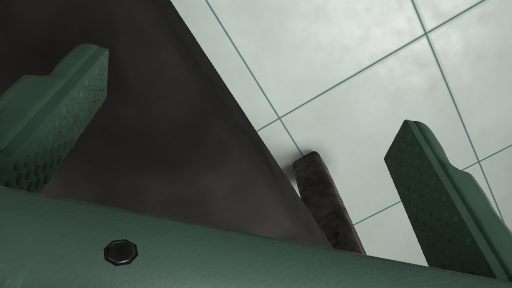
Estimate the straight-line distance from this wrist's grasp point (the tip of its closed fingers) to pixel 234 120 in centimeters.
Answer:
8.6

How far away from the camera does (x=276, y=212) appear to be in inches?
10.03

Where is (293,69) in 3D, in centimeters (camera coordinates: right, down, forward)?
(9.1, -18.0, 96.9)

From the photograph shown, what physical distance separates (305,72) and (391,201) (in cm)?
45.6

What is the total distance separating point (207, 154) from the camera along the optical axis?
0.236 m

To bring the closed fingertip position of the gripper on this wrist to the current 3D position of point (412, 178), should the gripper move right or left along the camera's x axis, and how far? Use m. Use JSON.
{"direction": "right", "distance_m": 0.053}

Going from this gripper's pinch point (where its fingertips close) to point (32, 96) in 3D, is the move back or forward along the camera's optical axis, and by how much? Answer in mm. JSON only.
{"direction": "back", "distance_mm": 48}

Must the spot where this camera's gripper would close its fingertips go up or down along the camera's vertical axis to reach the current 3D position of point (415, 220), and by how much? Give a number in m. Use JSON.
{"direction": "down", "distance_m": 0.039}

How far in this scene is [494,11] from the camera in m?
0.935

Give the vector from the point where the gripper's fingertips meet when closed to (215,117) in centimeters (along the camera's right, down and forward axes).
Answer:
(-2.4, -0.1, 7.6)

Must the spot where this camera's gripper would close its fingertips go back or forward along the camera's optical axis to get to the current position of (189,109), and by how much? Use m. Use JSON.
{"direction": "forward", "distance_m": 0.072}

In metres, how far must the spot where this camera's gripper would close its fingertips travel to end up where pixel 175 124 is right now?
0.088

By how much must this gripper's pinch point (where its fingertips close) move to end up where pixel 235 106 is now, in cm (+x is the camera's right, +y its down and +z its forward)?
(-1.4, -1.0, 10.7)

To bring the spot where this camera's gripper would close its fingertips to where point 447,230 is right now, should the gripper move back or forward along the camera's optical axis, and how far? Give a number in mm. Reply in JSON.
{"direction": "back", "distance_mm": 38}

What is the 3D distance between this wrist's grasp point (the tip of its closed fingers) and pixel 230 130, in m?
0.083

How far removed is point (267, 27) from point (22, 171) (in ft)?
2.896

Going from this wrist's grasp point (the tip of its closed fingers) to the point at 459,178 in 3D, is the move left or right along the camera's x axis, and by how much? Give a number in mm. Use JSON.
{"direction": "right", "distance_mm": 63}

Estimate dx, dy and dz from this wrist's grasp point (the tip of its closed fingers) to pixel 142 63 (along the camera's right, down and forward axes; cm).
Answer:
(-6.1, -2.9, 6.0)

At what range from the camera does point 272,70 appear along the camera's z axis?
0.968 metres

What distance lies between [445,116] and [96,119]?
999 millimetres
